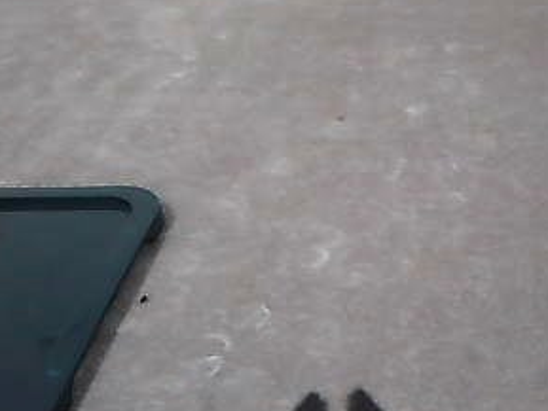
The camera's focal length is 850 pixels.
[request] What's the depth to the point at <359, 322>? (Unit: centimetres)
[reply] 31.2
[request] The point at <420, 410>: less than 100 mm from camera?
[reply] No.
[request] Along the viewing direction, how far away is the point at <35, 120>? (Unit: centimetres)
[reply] 49.0
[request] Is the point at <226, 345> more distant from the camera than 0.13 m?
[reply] Yes.
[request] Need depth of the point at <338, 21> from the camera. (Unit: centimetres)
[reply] 57.3
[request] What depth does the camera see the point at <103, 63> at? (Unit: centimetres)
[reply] 55.2
